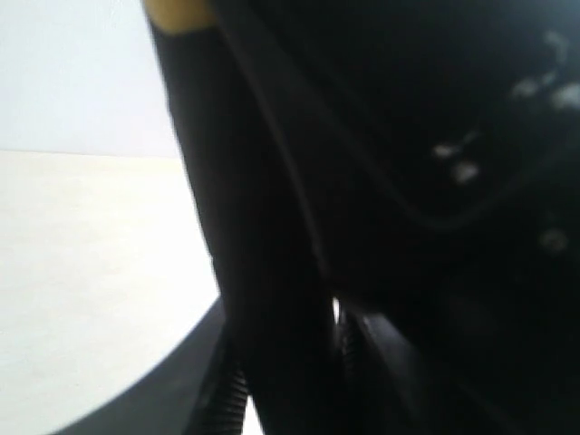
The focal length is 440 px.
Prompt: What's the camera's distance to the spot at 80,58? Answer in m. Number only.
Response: 0.51

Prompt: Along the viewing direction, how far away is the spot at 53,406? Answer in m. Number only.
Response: 0.29

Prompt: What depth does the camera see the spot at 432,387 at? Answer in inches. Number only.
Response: 3

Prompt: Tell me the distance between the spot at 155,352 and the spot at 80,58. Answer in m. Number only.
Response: 0.34

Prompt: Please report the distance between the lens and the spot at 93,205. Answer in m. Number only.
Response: 0.52

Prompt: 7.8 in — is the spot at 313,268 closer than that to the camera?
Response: yes

